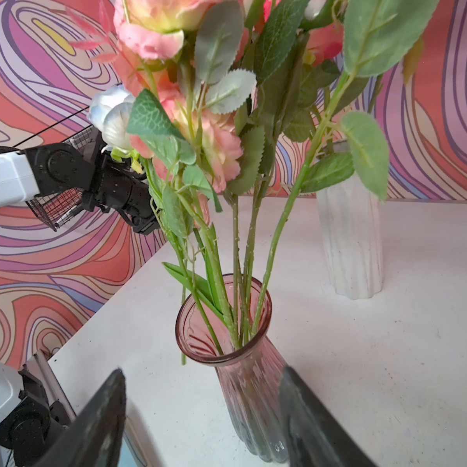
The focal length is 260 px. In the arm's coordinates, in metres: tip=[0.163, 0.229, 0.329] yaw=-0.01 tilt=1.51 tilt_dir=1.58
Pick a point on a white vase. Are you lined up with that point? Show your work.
White vase: at (349, 205)
Going straight down, the gripper lands: below the image
Gap right in the image: about 0.172 m
Gap up in the image: about 0.264 m
Image right, in the arm's axes = (cos(yaw), sin(yaw)) = (cos(-0.01), sin(-0.01)) = (1.000, -0.010)
Image up, in the arm's axes = (-sin(yaw), cos(yaw)) = (0.010, 1.000)
Move = gap right * image right + gap up * image up = 0.172 * (1.000, -0.010) + 0.264 * (0.010, 1.000) = (0.175, 0.262) m
Target = tip + move = (0.163, 0.229) + (0.175, 0.262) = (0.338, 0.491) m
Length of the move = sqrt(0.175^2 + 0.262^2) = 0.315 m
Lined up (within 0.02 m)? 0.315 >= 0.02, so no
